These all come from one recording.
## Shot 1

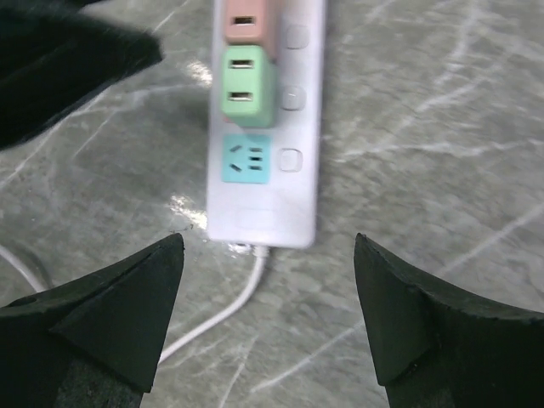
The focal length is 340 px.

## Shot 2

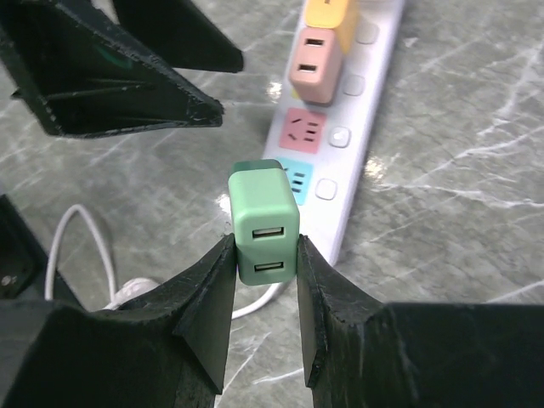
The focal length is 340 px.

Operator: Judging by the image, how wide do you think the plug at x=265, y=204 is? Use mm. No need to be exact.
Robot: 25
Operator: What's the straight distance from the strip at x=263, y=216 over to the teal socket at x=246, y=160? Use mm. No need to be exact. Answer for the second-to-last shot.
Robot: 42
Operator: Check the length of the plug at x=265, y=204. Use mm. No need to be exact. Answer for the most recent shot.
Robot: 55
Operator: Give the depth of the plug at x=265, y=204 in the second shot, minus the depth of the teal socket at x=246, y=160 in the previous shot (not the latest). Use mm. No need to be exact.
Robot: -107
